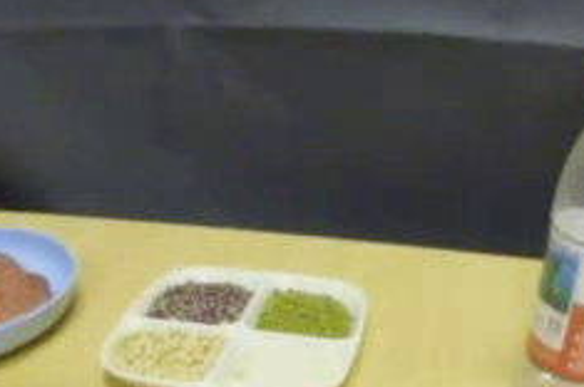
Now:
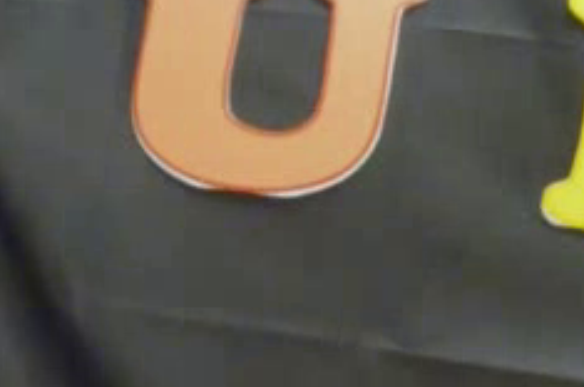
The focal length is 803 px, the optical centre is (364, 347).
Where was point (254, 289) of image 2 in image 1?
out of view
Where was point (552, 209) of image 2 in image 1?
out of view
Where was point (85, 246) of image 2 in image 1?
out of view
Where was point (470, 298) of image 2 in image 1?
out of view
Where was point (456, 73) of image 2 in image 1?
out of view
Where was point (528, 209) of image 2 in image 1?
out of view
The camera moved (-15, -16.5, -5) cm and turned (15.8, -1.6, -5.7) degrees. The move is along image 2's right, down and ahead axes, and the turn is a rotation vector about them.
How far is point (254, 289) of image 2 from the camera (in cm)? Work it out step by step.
Same point in image 1: out of view, so can't triangulate
Estimated depth ≈ 85.4 cm
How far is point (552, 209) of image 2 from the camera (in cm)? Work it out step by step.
Same point in image 1: out of view, so can't triangulate
Estimated depth ≈ 81.3 cm
